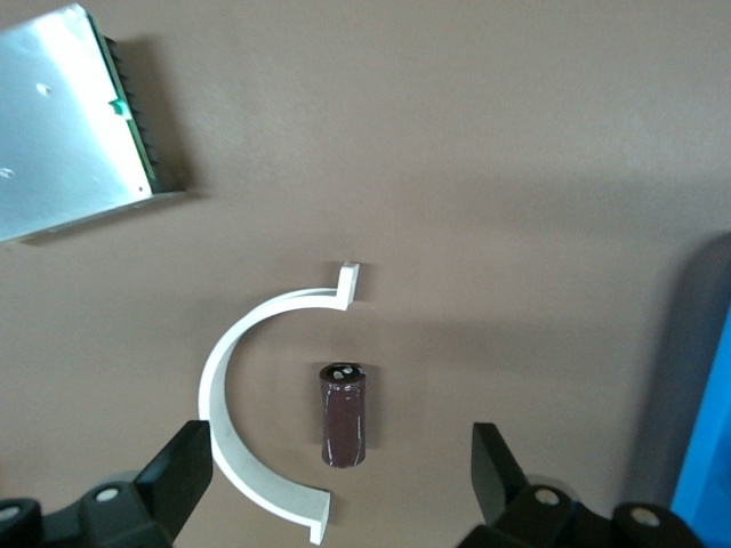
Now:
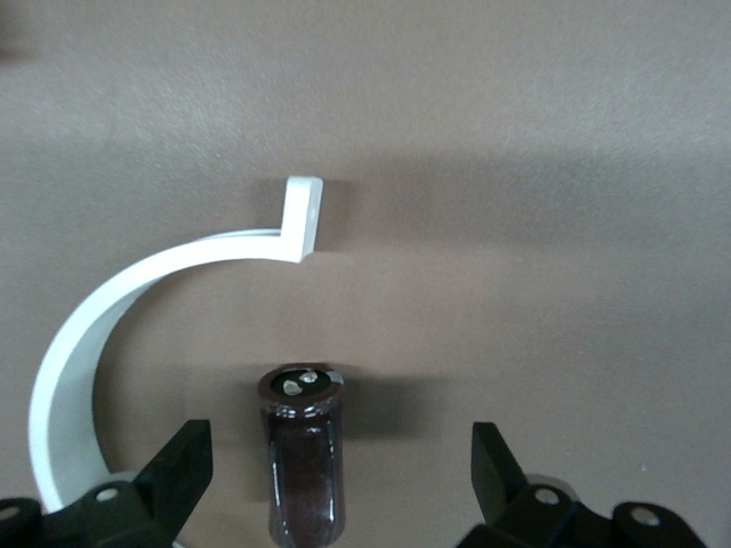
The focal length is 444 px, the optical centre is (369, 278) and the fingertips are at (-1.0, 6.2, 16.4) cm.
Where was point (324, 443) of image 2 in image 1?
[355, 406]
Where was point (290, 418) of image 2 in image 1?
[337, 390]
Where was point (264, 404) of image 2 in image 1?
[323, 383]
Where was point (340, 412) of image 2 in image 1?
[364, 390]
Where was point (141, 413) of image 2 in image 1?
[251, 389]
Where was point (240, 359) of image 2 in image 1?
[309, 357]
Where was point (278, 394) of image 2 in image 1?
[330, 378]
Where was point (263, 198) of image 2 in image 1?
[326, 270]
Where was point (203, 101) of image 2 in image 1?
[294, 220]
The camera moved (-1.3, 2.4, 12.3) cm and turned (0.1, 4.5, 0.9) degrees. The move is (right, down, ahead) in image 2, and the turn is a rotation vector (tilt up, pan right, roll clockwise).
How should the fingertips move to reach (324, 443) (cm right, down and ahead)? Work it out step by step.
In image 1: (355, 406)
Lens distortion: small
Without the rotation = (355, 406) rotated by (-0.1, -4.5, -0.9) degrees = (322, 408)
Shift in y = 408 - 443 = -35 px
Pixels from centre = 408 - 278 = 130 px
Depth = (focal length · move down - pixels from centre · move ahead) / shift = (444 · 2.4 - 130 · 12.3) / (-35) = (1065.6 - 1599) / (-35) = -533.4 / (-35) = 15.2 cm
Right of the camera = (x - centre x) · depth / focal length = (324 - 369) · 15.2 / 444 = -1.5 cm
Down from the camera = (y - centre y) · depth / focal length = (443 - 278) · 15.2 / 444 = 5.6 cm
From the fingertips = (right, down, depth) - fingertips = (-1.5, 5.6, 15.2) - (-1.0, 6.2, 16.4) = (-0.5, -0.6, -1.2) cm
If I closed now, would that point be between the fingertips? yes
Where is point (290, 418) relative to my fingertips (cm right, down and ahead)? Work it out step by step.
In image 1: (337, 390)
Lens distortion: small
Without the rotation = (337, 390) rotated by (-0.1, -4.5, -0.9) degrees = (303, 393)
Shift in y = 393 - 418 = -25 px
Pixels from centre = 393 - 278 = 115 px
Depth = (focal length · move down - pixels from centre · move ahead) / shift = (444 · 2.4 - 115 · 12.3) / (-25) = (1065.6 - 1414.5) / (-25) = -348.9 / (-25) = 14.0 cm
Right of the camera = (x - centre x) · depth / focal length = (290 - 369) · 14.0 / 444 = -2.5 cm
Down from the camera = (y - centre y) · depth / focal length = (418 - 278) · 14.0 / 444 = 4.4 cm
From the fingertips = (right, down, depth) - fingertips = (-2.5, 4.4, 14.0) - (-1.0, 6.2, 16.4) = (-1.5, -1.8, -2.4) cm
If I closed now, would that point be between the fingertips? no
